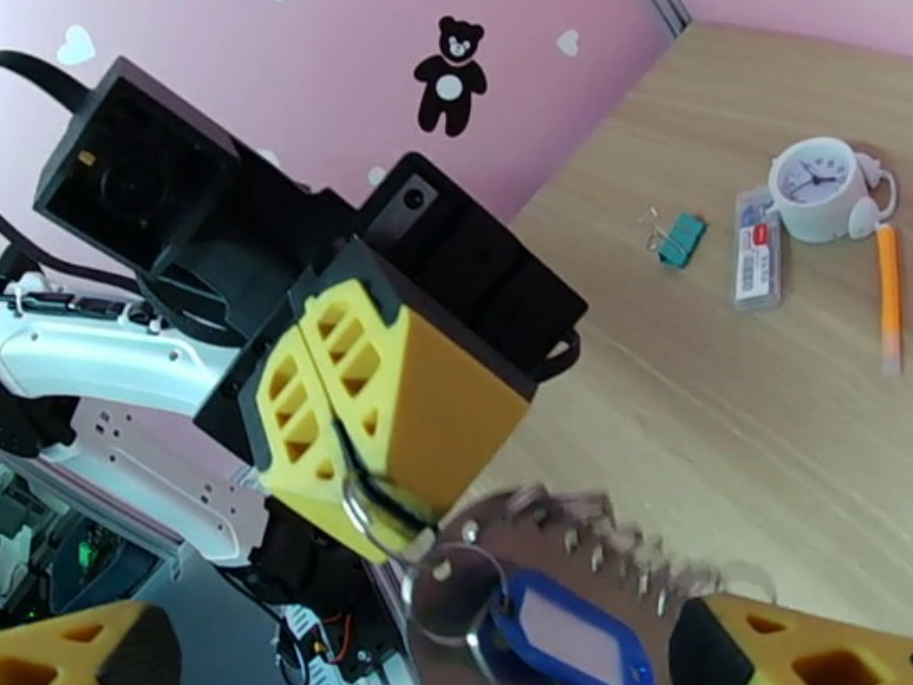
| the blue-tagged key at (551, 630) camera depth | 105 millimeters |
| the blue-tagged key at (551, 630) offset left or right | right: 20 millimeters |
